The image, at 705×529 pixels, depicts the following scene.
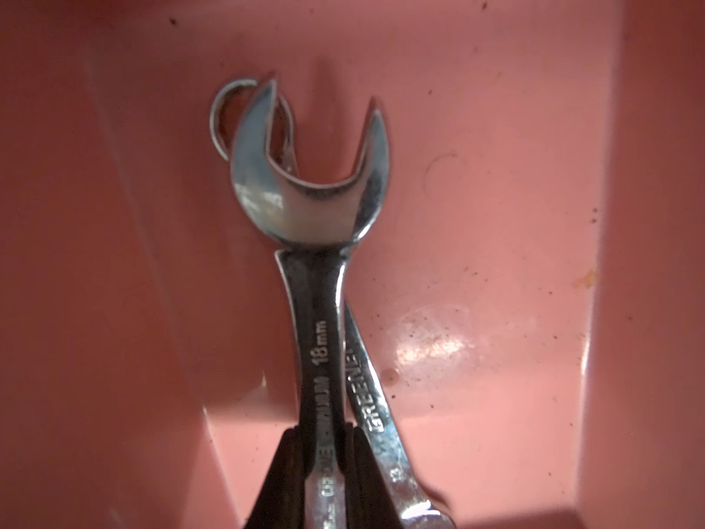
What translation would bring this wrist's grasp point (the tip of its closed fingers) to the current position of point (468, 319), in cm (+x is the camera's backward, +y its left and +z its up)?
(-0.3, -4.4, 3.7)

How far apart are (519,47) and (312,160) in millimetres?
56

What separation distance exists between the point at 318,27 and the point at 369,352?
0.084 meters

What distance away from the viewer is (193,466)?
87 mm

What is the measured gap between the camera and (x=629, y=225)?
0.087 m

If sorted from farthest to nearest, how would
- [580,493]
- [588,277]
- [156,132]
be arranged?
[580,493], [588,277], [156,132]

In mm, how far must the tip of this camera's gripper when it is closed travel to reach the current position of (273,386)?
23

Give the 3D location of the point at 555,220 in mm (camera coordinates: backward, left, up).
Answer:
(-90, -57, 11)

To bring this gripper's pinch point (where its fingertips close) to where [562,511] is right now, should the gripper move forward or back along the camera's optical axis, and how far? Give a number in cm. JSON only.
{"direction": "forward", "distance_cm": 2.8}

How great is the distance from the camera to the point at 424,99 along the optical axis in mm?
79

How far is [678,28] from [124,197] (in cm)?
13.5

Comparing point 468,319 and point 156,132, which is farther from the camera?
point 468,319

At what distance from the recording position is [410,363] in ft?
0.321

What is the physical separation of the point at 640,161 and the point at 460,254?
0.046 metres

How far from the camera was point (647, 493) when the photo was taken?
0.311ft

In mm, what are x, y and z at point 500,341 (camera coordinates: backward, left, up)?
(-99, -46, -23)

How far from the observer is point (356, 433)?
0.290ft

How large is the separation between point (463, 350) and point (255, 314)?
6.7cm

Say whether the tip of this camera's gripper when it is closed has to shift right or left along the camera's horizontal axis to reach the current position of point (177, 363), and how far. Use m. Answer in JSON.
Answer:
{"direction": "left", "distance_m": 0.045}

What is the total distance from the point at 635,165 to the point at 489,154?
3.5 cm

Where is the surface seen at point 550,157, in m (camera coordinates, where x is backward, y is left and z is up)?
(-0.085, -0.052, 0.027)

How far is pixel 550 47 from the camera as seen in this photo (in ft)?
0.258

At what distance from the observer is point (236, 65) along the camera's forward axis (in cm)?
7.2

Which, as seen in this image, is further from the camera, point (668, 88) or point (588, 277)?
point (588, 277)

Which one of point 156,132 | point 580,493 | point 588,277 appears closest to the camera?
point 156,132

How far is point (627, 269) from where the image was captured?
90 mm

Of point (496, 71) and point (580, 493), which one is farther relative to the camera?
point (580, 493)
